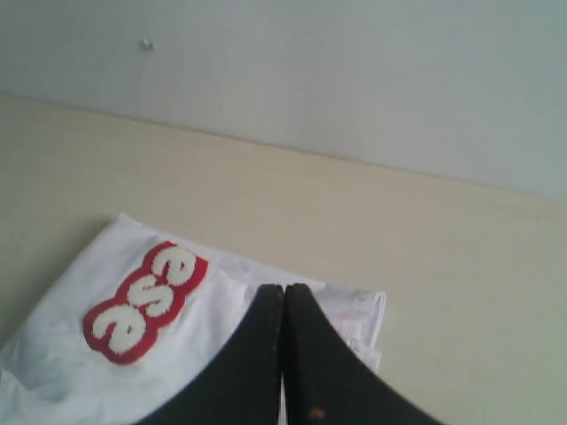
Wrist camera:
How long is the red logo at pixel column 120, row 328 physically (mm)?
127 millimeters.
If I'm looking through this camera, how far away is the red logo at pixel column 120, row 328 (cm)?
41.2 centimeters.
